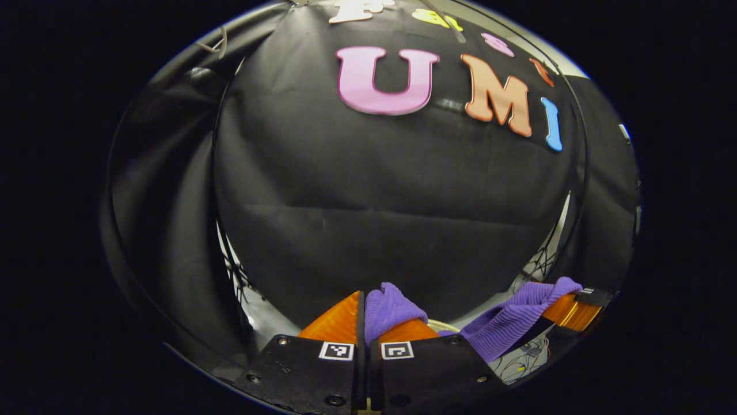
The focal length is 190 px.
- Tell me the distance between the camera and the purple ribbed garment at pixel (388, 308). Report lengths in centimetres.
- Approximately 10.7 centimetres.
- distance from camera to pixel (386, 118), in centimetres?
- Its depth is about 39.7 centimetres.
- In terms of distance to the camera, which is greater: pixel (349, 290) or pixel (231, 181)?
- Pixel (349, 290) is more distant.
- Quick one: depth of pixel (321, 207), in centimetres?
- Maybe 45.0 centimetres.
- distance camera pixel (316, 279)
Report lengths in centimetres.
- Depth: 49.9 centimetres.
